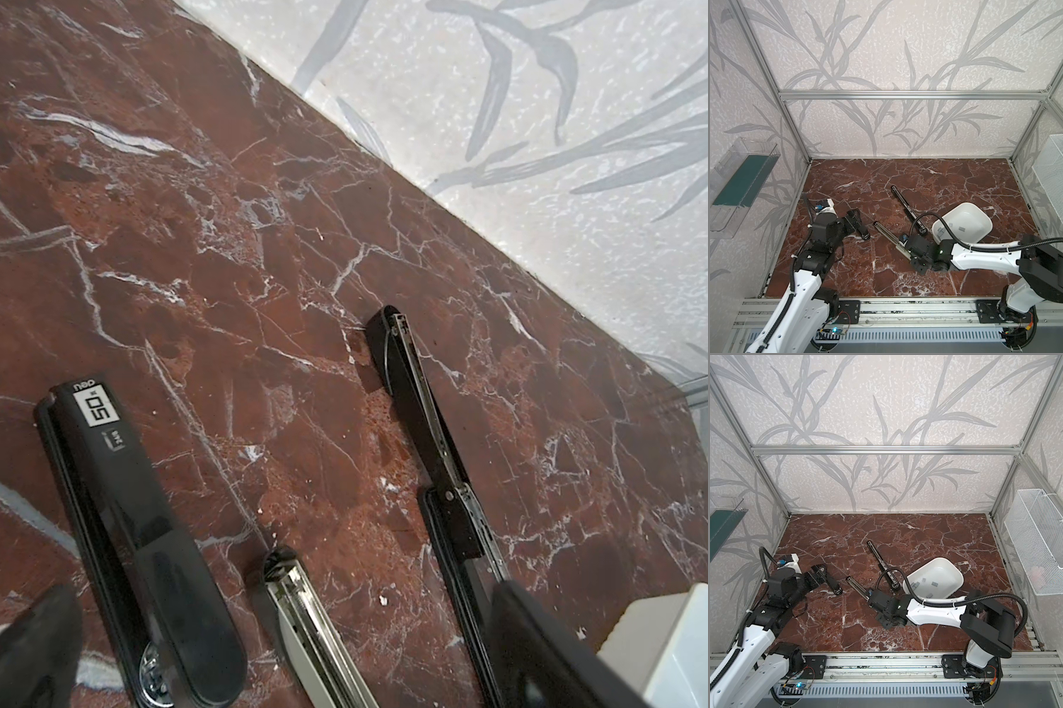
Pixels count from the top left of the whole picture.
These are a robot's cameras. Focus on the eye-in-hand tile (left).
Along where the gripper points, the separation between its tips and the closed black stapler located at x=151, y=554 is 7.7cm.
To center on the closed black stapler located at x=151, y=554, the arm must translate left.
